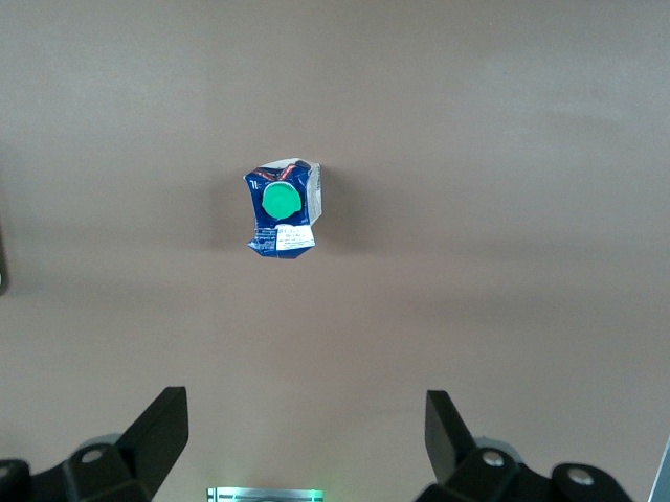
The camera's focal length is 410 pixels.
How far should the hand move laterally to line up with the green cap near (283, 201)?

0.036 m to the left.

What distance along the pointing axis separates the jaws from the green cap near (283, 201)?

Roughly 0.210 m.

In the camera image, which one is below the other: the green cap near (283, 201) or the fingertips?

The fingertips.

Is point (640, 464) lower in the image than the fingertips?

Yes.

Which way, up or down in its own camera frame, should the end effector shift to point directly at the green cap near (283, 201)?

Up.

